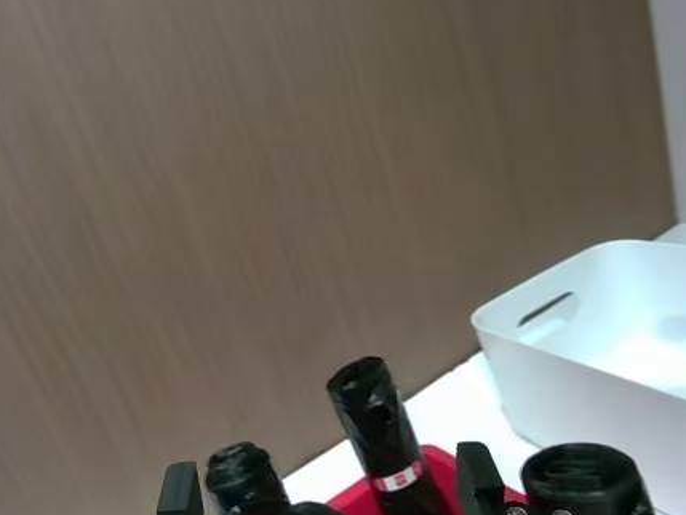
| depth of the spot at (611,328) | 63.7 centimetres |
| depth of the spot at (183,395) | 54.7 centimetres |
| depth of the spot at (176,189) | 52.5 centimetres |
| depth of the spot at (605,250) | 62.8 centimetres |
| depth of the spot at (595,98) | 78.2 centimetres |
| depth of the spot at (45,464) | 48.9 centimetres |
